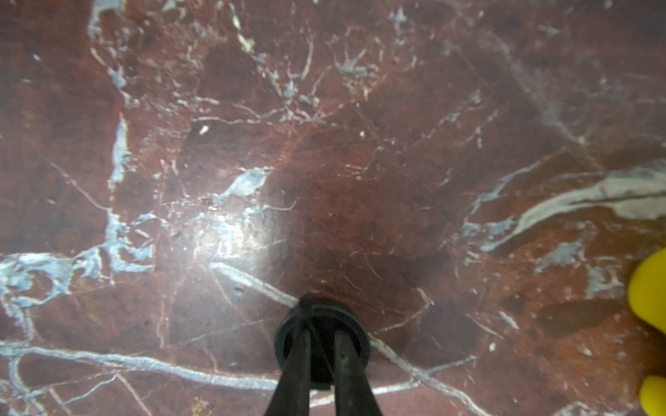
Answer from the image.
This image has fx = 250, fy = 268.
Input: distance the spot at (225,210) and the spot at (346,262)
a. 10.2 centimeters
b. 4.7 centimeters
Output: b
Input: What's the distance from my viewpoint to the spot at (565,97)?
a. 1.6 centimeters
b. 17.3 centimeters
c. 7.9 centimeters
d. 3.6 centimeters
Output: c
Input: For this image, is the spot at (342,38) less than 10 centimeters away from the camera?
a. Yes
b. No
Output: a
